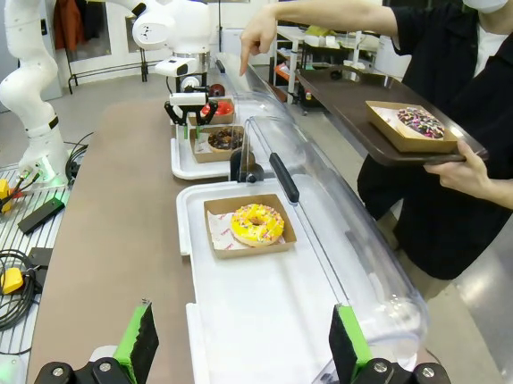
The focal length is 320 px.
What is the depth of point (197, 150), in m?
0.796
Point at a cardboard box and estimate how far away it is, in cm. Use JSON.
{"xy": [230, 204], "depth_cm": 61.6}
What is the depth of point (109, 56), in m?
3.773
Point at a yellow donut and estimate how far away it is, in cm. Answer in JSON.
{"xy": [257, 225], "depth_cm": 56.8}
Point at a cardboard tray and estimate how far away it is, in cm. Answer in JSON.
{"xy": [214, 156], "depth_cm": 75.1}
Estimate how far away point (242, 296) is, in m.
0.484
